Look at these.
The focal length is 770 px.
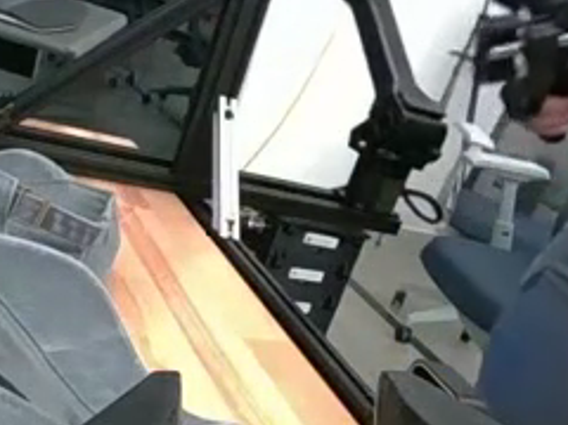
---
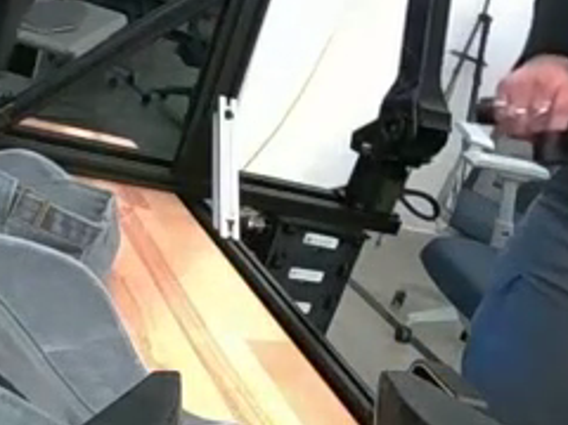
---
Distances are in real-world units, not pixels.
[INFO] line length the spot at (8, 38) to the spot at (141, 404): 43.2cm
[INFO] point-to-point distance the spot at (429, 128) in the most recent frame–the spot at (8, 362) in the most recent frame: 66.2cm
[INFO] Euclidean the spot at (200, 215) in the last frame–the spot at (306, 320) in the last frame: 20.5cm
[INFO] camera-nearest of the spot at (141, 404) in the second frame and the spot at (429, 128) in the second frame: the spot at (141, 404) in the second frame
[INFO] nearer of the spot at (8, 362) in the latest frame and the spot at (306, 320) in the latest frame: the spot at (8, 362) in the latest frame
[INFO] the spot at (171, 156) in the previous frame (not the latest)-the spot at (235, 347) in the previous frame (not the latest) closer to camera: the spot at (235, 347) in the previous frame (not the latest)
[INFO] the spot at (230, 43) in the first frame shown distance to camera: 80.5cm
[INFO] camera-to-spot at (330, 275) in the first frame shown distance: 101.1cm
